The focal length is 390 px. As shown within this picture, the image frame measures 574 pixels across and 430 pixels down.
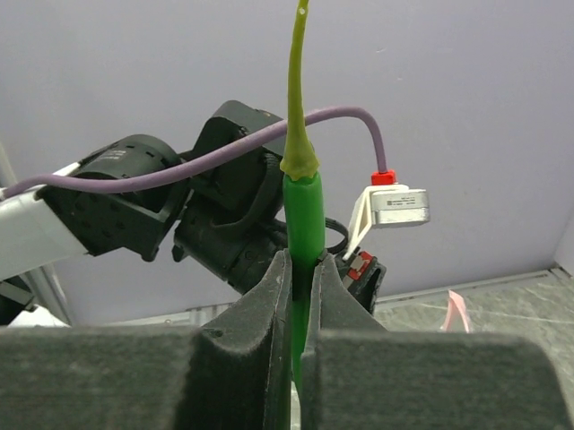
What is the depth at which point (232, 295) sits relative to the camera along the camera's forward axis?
75.8 cm

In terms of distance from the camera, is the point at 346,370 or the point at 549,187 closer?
the point at 346,370

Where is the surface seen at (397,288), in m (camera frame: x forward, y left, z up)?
(0.804, -0.235, -0.156)

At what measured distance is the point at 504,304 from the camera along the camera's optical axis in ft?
2.363

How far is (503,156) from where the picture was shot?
0.675 m

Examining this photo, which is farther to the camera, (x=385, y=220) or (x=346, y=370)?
(x=385, y=220)

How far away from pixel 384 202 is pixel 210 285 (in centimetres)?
53.7

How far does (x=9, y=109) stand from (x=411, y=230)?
26.00 inches

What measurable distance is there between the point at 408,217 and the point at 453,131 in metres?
0.450

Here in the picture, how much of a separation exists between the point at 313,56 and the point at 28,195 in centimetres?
40.8

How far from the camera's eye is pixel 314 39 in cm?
54.3

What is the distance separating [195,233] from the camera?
0.277 meters

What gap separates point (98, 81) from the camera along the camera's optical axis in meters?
0.551

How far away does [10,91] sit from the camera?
0.545 meters

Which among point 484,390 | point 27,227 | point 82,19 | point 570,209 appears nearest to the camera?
point 484,390

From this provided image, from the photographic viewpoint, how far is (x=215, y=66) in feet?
1.822

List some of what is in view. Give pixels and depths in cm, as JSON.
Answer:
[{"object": "long green pepper", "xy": [305, 215], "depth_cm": 12.5}]

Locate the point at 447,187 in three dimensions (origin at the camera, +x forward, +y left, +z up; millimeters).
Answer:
(694, -298, 50)
